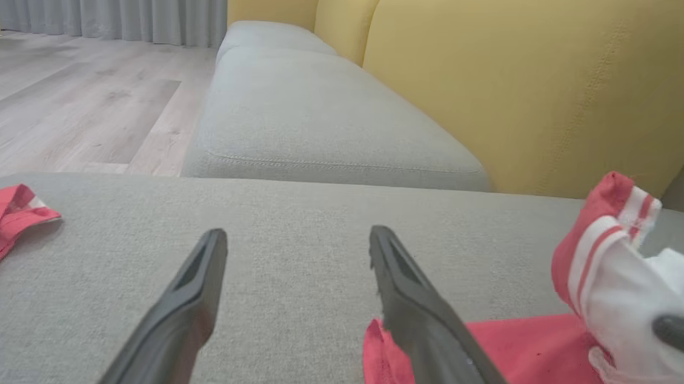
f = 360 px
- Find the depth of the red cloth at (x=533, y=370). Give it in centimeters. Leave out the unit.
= 21.1
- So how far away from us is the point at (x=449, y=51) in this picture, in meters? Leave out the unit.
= 0.964
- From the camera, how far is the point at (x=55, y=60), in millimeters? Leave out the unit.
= 2180
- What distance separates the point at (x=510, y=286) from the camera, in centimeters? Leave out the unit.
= 31.3
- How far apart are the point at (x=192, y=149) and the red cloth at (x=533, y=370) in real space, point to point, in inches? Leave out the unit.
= 22.4
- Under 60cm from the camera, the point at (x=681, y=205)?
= No
